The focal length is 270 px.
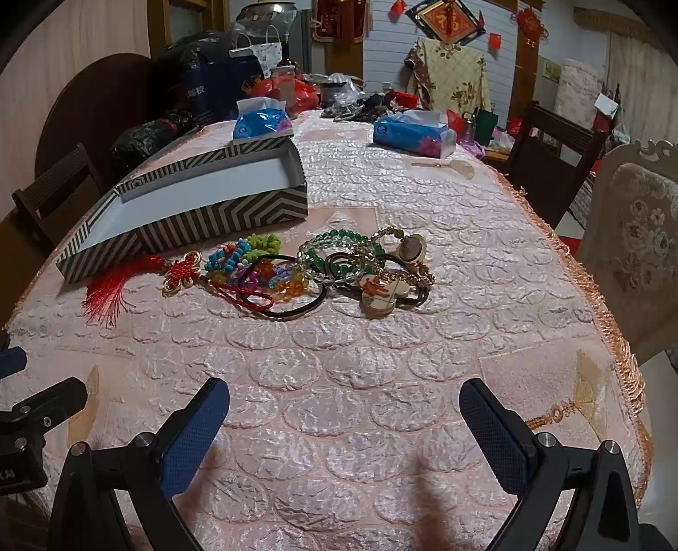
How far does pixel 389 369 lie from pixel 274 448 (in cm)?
8.0

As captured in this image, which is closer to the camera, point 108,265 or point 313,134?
point 108,265

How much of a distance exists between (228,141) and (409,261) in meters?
0.58

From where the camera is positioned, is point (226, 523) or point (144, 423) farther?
point (144, 423)

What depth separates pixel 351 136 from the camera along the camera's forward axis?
0.52 metres

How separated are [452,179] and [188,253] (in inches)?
13.88

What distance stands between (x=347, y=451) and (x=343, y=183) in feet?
1.00

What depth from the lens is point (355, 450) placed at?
0.12m

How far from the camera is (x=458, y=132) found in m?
1.57

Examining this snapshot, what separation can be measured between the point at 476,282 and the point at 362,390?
0.431ft

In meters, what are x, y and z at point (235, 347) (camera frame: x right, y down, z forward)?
(-0.068, 0.046, 0.166)

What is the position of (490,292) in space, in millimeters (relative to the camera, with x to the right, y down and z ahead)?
(122, 11, 197)

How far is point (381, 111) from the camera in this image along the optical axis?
627 millimetres

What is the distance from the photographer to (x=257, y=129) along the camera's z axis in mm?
518

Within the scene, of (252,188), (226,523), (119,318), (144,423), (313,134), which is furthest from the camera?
(313,134)

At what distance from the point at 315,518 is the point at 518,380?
145mm

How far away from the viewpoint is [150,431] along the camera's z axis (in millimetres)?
117

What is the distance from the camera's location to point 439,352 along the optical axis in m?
0.16

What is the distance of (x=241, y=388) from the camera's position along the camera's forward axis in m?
0.14

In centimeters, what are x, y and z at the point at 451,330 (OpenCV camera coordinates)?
(7.6, 3.6, 17.1)

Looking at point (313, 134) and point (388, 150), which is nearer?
point (388, 150)

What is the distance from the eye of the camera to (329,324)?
0.18 metres

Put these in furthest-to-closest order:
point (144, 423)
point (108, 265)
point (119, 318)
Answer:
point (108, 265) > point (119, 318) > point (144, 423)
